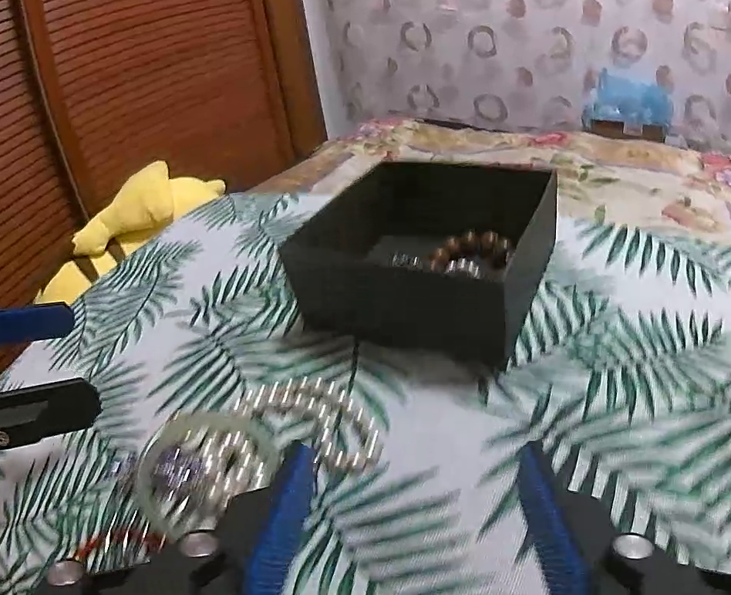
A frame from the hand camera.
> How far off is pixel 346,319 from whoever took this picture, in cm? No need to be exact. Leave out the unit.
27
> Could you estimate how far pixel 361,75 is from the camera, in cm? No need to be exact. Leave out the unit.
223
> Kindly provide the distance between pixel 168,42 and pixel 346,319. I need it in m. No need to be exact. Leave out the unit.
1.09
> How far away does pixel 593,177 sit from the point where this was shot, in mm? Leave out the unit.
1059
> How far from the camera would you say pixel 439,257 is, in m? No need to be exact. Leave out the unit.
0.30
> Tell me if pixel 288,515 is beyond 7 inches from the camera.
Nope.
